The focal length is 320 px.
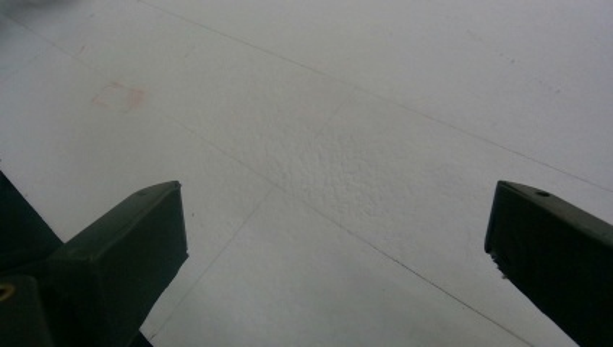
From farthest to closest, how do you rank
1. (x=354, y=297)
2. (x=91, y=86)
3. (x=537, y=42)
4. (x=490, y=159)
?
(x=91, y=86)
(x=537, y=42)
(x=490, y=159)
(x=354, y=297)

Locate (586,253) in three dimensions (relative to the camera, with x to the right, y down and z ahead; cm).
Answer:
(5.7, 1.6, 6.4)

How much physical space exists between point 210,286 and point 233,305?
1.8 centimetres

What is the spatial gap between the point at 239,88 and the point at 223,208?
0.101 metres

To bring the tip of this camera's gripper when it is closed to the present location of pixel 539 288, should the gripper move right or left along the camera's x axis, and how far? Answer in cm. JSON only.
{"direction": "right", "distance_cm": 4.8}

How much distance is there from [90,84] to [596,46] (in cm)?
39.6

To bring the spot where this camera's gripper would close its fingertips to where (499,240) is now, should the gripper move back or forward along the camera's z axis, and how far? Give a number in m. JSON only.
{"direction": "back", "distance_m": 0.023}

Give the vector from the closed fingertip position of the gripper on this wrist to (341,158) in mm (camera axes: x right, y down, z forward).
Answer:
(14, -16, 89)

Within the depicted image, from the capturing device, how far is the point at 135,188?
0.214m

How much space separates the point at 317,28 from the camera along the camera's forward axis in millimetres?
266

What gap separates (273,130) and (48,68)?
24.8 centimetres

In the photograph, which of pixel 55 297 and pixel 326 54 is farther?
pixel 326 54

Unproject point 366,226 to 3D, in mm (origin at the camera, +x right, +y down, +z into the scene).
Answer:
(34, 30, 177)

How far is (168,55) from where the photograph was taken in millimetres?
280

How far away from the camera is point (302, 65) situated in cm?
24.7

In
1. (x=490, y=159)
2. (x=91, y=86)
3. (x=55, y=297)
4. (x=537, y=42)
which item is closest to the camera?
(x=55, y=297)

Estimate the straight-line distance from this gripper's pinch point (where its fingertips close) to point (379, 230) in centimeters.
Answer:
7.5

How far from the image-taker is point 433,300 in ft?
0.506

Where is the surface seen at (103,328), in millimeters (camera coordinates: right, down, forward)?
(-39, 30, 60)

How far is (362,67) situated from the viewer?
0.236 meters

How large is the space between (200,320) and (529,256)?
0.155 m

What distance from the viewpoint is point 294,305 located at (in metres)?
0.163

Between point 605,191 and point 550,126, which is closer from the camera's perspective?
point 605,191

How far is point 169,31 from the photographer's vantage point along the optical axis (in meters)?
0.298

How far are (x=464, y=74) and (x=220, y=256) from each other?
20.3 centimetres

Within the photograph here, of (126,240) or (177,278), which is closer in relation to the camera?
(126,240)

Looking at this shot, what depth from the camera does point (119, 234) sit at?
65 mm
